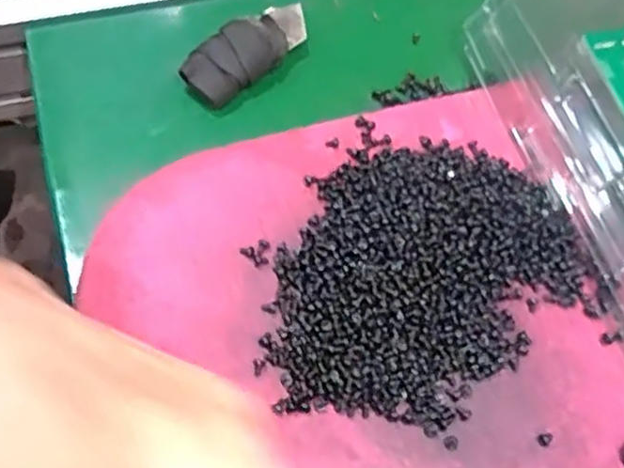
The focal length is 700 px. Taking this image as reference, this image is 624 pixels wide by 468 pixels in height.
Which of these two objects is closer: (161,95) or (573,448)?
(573,448)

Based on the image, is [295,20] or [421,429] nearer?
[421,429]

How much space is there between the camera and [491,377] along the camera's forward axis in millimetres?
302

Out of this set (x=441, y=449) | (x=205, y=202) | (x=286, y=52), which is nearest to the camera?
(x=441, y=449)

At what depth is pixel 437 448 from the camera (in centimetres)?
28.8

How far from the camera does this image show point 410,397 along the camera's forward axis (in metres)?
0.292

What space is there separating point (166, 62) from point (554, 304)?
222mm

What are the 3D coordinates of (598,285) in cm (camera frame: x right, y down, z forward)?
(13.2, 2.4, 32.7)

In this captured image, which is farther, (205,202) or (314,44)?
(314,44)

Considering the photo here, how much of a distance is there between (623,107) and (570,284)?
0.270 feet

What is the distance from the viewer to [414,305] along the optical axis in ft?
0.994

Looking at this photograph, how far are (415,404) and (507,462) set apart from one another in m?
0.043

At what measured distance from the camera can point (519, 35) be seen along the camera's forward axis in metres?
0.353

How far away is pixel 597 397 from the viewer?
0.306 metres

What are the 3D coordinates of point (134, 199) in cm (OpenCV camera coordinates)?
(-8.1, -1.6, 31.6)

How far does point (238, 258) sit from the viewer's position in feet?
1.018

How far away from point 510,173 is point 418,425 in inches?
5.17

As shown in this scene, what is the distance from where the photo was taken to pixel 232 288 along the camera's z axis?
0.305 m

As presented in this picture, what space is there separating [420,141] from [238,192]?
3.72 inches

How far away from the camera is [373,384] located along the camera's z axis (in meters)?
0.291

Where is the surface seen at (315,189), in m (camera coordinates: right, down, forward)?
(0.001, -0.021, 0.329)

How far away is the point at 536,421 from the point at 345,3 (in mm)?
234

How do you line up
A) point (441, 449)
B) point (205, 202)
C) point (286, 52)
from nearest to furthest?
1. point (441, 449)
2. point (205, 202)
3. point (286, 52)
